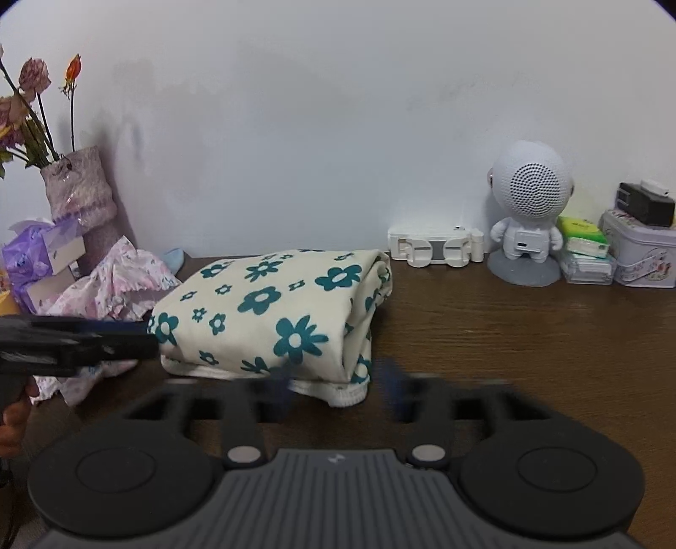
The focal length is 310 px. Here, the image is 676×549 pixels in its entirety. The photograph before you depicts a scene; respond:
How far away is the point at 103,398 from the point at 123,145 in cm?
44.4

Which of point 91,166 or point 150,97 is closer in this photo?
point 150,97

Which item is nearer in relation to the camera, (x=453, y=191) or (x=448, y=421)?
(x=448, y=421)

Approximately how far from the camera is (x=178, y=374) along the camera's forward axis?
230mm

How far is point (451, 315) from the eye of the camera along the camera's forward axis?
0.251 m

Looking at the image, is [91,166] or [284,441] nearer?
[284,441]

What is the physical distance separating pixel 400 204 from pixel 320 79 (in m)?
0.174

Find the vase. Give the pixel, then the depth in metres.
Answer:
(80, 203), 0.394 metres

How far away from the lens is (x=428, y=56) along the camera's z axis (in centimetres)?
25.7

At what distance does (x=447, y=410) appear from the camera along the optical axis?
7.4cm

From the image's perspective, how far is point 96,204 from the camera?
0.422 meters

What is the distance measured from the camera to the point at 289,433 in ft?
0.573

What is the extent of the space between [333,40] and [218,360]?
1.112ft

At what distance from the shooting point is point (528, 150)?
0.228 m

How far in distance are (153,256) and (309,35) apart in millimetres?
331

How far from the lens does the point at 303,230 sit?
1.337ft

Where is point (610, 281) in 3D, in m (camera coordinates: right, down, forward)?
(0.279, -0.005, 0.235)

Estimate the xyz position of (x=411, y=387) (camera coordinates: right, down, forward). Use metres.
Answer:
(0.023, 0.032, 0.094)
